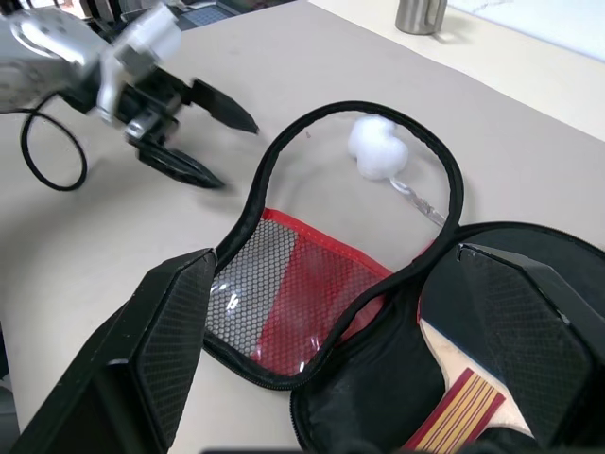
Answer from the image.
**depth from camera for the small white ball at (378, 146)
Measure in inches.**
13.5 inches

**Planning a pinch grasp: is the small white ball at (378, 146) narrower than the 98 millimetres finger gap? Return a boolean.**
true

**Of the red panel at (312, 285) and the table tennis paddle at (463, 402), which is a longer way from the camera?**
the red panel

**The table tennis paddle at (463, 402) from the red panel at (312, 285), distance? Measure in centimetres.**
12.5 centimetres

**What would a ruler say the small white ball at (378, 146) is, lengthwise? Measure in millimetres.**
65 millimetres

